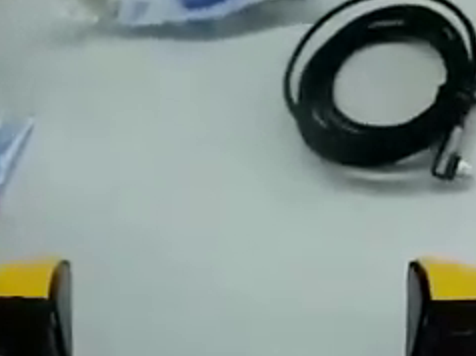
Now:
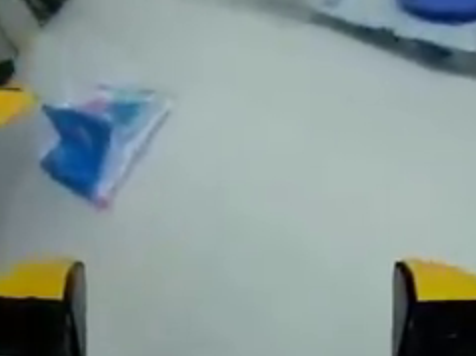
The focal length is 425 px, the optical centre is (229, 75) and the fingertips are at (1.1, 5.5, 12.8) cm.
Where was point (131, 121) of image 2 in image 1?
[3, 138]
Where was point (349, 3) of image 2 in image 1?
[148, 13]
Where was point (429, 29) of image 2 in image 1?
[198, 12]
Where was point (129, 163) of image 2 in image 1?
[6, 170]
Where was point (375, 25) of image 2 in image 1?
[160, 21]
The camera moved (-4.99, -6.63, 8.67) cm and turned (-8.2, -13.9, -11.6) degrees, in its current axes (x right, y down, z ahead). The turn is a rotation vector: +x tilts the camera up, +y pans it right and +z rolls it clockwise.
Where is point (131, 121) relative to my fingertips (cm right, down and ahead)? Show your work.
Match in image 1: (3, 138)
Lens distortion: noticeable, but triangulation still works here
Without the rotation = (3, 138) rotated by (8.2, 13.9, 11.6) degrees = (121, 42)
Disparity in y = 42 − 121 = -79 px
Pixels from centre = 42 − 75 = -33 px
Depth = (focal length × move down − pixels from centre × move ahead) / disparity = (425 × (-6.63) − (-33) × 8.67) / (-79) = (-2817.75 − (-286.11)) / (-79) = -2531.64 / (-79) = 32.0 cm
Right of the camera ≈ -7.6 cm
Down from the camera ≈ 3.5 cm
Offset = (right, down, depth) − fingertips = (-7.6, 3.5, 32.0) − (1.1, 5.5, 12.8) = (-8.7, -2.0, 19.2) cm
Is that point where the fingertips would close? no
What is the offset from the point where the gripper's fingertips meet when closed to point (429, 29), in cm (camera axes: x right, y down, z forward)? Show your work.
Match in image 1: (198, 12)
Lens distortion: too large to triangulate
Estimated depth ≈ 23.8 cm
Right of the camera ≈ 12.1 cm
Down from the camera ≈ -2.9 cm
Offset = (right, down, depth) − fingertips = (12.1, -2.9, 23.8) − (1.1, 5.5, 12.8) = (11.0, -8.4, 11.0) cm
Is that point where the fingertips would close? no
